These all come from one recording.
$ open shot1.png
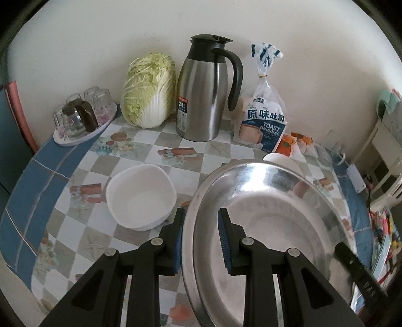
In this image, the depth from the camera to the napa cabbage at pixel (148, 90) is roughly 31.3 cm.
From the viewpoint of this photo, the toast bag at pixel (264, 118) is 34.0 cm away.
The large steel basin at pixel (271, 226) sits 16.5 cm from the camera.
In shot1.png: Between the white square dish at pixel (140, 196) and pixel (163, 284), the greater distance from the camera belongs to the white square dish at pixel (140, 196).
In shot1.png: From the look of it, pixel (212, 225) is 13.9 cm from the camera.
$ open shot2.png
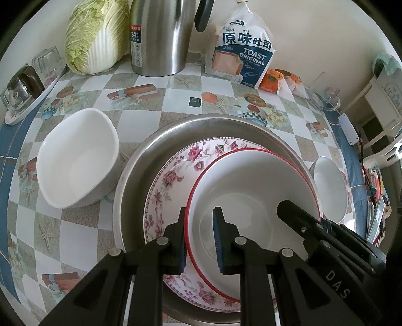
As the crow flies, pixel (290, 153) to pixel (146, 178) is 18.1 cm.
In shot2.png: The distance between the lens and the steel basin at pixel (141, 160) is 13.9 cm.
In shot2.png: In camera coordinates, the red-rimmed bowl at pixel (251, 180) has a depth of 14.2 cm.
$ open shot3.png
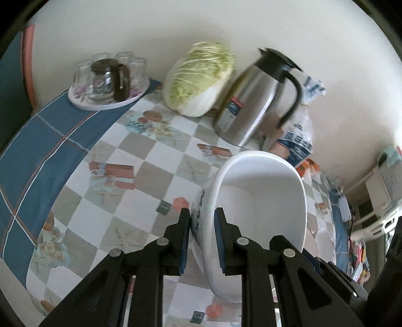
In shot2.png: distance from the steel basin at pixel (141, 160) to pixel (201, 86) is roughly 21.7 cm
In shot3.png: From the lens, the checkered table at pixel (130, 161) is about 28.0 cm away.
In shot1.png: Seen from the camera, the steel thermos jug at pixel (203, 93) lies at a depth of 32.2 cm.
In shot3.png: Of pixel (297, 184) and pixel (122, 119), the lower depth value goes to pixel (297, 184).
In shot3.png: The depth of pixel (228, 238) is 8.2 cm.
